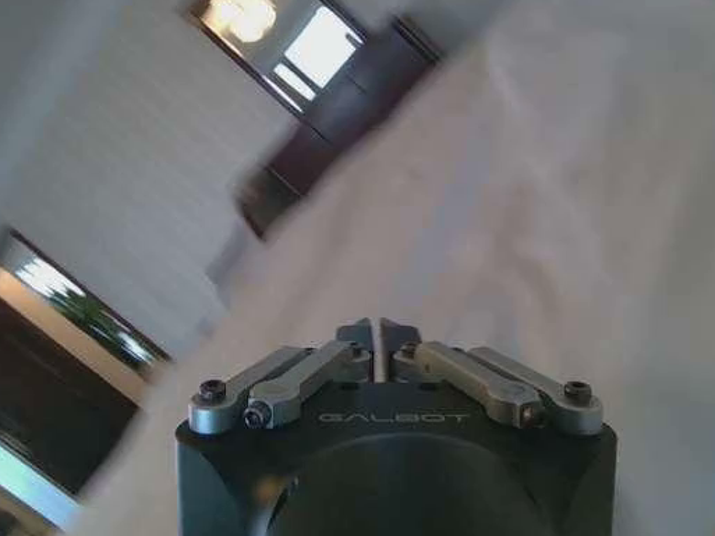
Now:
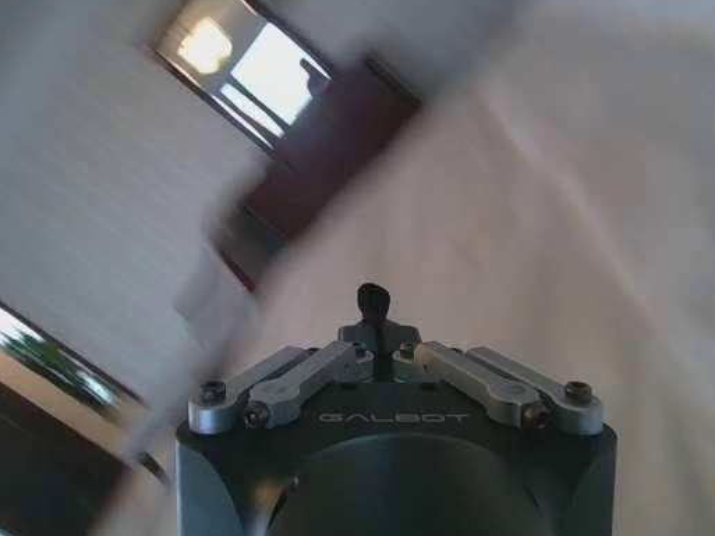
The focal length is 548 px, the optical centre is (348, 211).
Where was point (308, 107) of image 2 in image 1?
[339, 72]
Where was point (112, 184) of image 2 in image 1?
[152, 148]
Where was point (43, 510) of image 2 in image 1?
[77, 455]
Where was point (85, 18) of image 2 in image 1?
out of view
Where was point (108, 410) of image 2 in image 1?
[141, 367]
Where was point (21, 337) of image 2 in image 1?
[66, 292]
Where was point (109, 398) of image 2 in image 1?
[143, 356]
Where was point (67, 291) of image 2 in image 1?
[107, 250]
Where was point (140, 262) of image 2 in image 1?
[175, 226]
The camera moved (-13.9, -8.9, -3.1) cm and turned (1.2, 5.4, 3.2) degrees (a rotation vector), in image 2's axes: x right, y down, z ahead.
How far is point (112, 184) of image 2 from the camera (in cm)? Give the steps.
Match in image 1: (152, 148)
Lens distortion: small
With the camera's turn undone = (152, 148) rotated by (-1.2, -5.4, -3.2) degrees = (89, 170)
Parallax in x = 89 - 112 = -23 px
Pixels from centre = 89 - 348 = -259 px
Depth = (focal length * move right - pixels from centre * move ahead) / parallax = (548 * (-13.9) - (-259) * (-3.1)) / (-23) = (-7617.2 - 802.9) / (-23) = -8420.1 / (-23) = 366.1 cm
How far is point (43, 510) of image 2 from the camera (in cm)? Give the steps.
Match in image 1: (77, 455)
Lens distortion: small
With the camera's turn undone = (77, 455) rotated by (-1.2, -5.4, -3.2) degrees = (22, 499)
Parallax in x = 22 - 43 = -21 px
Pixels from centre = 22 - 348 = -326 px
Depth = (focal length * move right - pixels from centre * move ahead) / parallax = (548 * (-13.9) - (-326) * (-3.1)) / (-21) = (-7617.2 - 1010.6) / (-21) = -8627.8 / (-21) = 410.8 cm
